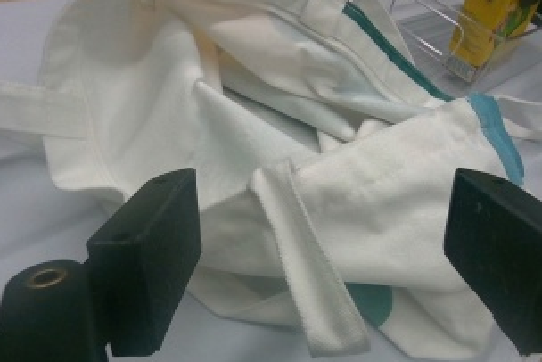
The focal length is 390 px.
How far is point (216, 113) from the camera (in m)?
0.211
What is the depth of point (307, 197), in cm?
18.1
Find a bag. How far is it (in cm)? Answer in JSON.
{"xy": [261, 88], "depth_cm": 31.3}
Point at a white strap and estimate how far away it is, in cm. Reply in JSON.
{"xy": [328, 314], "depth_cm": 14.5}
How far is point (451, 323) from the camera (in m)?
0.217
